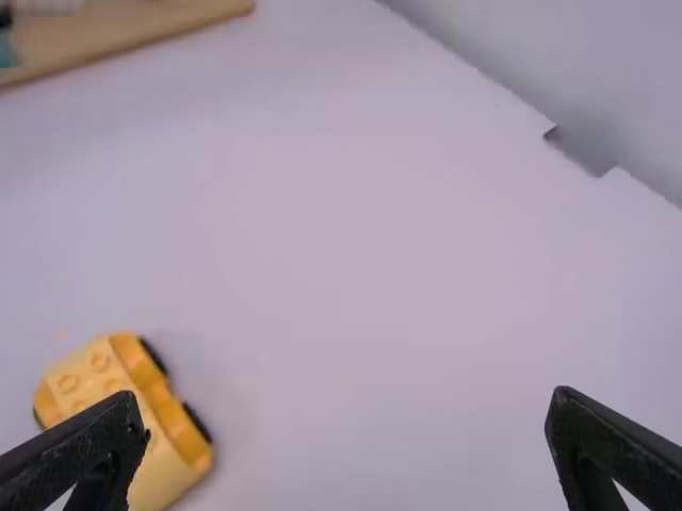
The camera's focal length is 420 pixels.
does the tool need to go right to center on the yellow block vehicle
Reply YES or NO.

NO

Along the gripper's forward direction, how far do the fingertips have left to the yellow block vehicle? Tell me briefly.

9.5 centimetres from the fingertips.

